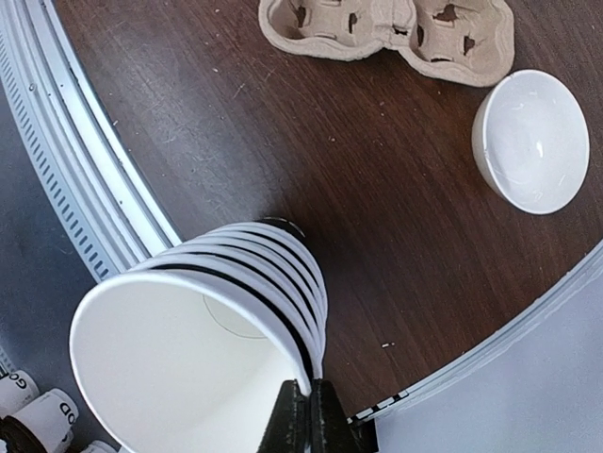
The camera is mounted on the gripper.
What's the range from the camera to the spot at [124, 398], in m? Round it.
around 0.10 metres
Along the viewing direction, how far away is the spot at [391, 19], in m? Round it.
around 0.21 metres
Give the depth of the spot at [292, 20] relative to the camera. [m] Round it.
around 0.24 metres
What is the direct line distance between the spot at [411, 428] and the spot at [51, 230], in m? Round it.
around 0.50 metres
Which is nearer in depth, the spot at [52, 202] or the spot at [289, 406]?
the spot at [289, 406]
Does the spot at [51, 230] lie beyond 0.6 metres of the camera?
no
Kindly provide the distance between the spot at [391, 19] and the spot at [124, 398]. [m] Round it.
around 0.29 metres
